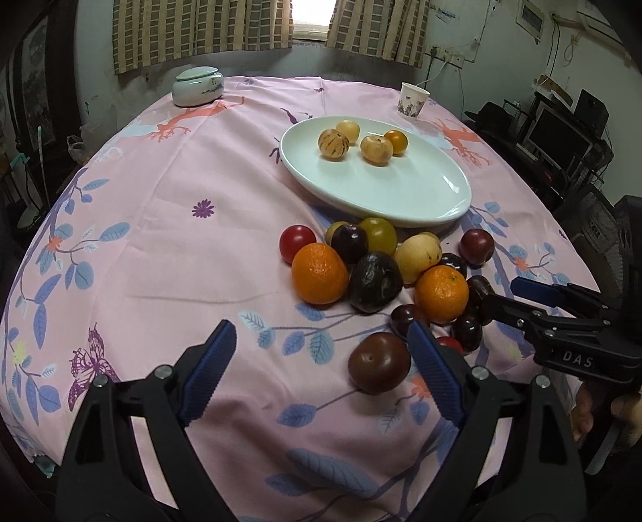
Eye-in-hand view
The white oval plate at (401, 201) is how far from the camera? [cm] 27.6 centimeters
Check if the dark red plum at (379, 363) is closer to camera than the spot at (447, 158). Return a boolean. True
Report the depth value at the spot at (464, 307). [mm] 171 millimeters
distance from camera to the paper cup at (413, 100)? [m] 0.463 meters
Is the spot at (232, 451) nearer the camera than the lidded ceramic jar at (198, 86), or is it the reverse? The spot at (232, 451)
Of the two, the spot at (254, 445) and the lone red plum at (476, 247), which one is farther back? The lone red plum at (476, 247)
